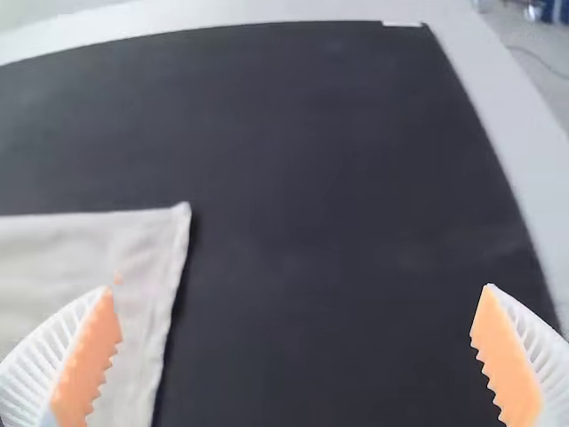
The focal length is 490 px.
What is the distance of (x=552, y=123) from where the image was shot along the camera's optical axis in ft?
1.802

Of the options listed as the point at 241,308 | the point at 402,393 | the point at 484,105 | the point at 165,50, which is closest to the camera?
the point at 402,393

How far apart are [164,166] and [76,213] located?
11.0cm

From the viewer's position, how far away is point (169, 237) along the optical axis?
436mm

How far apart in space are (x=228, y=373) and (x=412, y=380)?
135 mm

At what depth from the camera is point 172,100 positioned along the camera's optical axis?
1.985 ft

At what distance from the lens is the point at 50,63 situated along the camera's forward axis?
74.6cm

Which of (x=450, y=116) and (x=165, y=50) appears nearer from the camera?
(x=450, y=116)

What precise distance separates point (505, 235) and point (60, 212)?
0.453m

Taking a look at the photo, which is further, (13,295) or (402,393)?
(13,295)

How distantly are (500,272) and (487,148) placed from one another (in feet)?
0.583

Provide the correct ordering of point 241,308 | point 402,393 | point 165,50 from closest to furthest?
point 402,393
point 241,308
point 165,50

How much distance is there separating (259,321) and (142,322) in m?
0.096

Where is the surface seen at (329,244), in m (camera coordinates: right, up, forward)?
(0.033, -0.017, 0.426)

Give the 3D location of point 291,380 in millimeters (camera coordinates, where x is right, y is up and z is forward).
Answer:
(0, -113, 340)

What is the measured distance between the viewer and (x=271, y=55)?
0.674m

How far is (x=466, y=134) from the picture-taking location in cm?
52.4

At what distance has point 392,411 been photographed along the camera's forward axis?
31.6 cm

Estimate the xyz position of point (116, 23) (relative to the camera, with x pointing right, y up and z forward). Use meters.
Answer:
(-0.348, 0.399, 0.840)

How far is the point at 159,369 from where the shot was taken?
1.133ft

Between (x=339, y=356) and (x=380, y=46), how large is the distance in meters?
0.503

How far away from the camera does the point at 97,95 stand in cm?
63.6

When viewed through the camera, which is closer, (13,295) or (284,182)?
(13,295)
